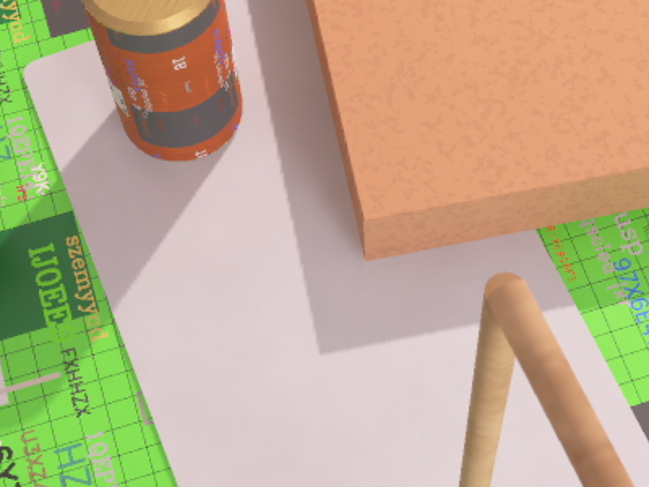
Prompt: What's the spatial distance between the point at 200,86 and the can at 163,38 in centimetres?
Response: 4.9

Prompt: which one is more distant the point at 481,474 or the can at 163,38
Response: can at 163,38

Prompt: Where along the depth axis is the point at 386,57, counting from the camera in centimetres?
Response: 73.3

